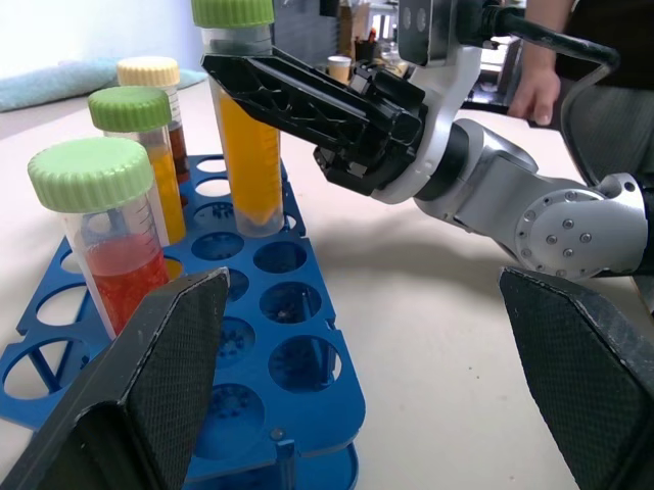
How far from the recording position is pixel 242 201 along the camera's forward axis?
0.723 ft

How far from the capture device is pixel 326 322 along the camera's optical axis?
0.175 m

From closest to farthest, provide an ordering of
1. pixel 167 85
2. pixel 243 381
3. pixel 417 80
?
1. pixel 243 381
2. pixel 417 80
3. pixel 167 85

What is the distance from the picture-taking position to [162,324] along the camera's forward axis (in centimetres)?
6.8

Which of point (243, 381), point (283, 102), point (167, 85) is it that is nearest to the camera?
point (243, 381)

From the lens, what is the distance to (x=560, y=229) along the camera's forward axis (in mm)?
224

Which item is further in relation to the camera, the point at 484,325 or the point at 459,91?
the point at 484,325

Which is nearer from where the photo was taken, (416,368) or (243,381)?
(243,381)

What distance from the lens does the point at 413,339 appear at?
0.223 m

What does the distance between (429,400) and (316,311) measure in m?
0.070

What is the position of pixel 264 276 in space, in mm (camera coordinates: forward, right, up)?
(201, -31, -15)

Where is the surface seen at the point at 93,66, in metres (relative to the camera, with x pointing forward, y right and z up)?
(0.597, -0.350, 0.273)

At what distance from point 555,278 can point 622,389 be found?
0.098ft

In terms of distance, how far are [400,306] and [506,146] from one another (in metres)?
0.112

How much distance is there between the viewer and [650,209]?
218mm

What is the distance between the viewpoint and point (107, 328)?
16.2 centimetres

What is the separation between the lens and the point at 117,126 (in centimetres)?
18.1

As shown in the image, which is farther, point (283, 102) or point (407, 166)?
point (407, 166)

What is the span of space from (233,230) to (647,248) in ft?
0.771

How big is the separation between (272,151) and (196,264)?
0.071 meters

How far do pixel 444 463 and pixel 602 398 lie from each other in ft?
0.405

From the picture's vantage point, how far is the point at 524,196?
230 mm

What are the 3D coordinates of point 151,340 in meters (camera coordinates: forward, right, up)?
(0.064, -0.028, -0.015)
